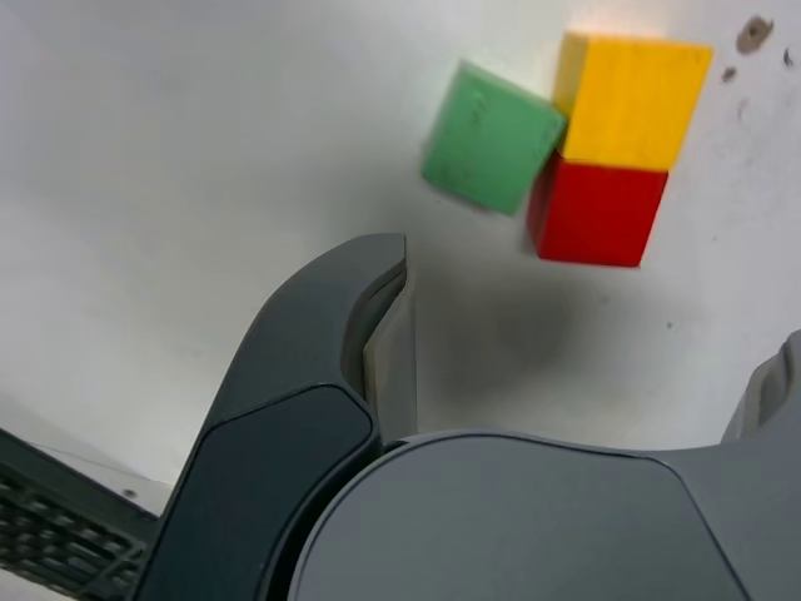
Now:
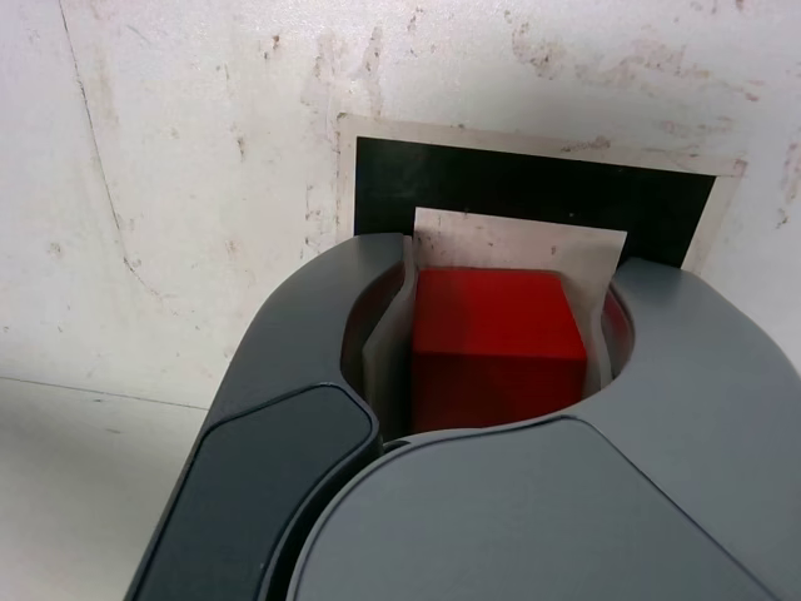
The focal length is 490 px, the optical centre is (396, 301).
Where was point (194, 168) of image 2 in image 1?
out of view
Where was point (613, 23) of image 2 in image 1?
out of view
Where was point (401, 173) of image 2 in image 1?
out of view
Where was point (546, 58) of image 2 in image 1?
out of view
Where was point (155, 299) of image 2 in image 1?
out of view
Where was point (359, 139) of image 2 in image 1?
out of view
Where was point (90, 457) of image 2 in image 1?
out of view
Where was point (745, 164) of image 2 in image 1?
out of view
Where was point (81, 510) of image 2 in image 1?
out of view
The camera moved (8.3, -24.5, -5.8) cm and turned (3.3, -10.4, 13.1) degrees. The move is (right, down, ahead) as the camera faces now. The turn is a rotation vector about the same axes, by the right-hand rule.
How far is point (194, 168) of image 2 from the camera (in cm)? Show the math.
In image 1: out of view, so can't triangulate
Depth: about 14.5 cm
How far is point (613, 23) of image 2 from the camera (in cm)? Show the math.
In image 1: out of view, so can't triangulate
Depth: about 11.4 cm
